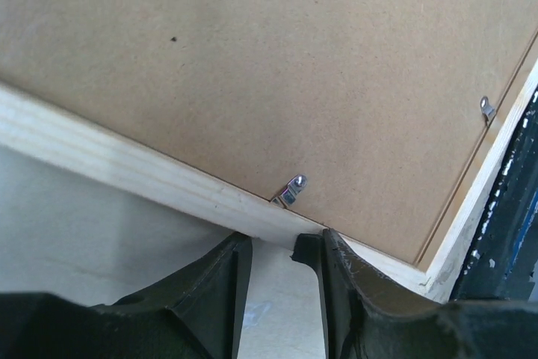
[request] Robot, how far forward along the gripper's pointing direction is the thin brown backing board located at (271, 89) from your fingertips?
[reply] 4.1 centimetres
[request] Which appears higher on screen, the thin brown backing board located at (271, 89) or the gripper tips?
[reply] the thin brown backing board located at (271, 89)
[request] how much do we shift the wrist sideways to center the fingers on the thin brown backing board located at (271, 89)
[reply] 0.5 centimetres to the left
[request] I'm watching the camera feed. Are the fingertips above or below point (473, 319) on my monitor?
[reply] above
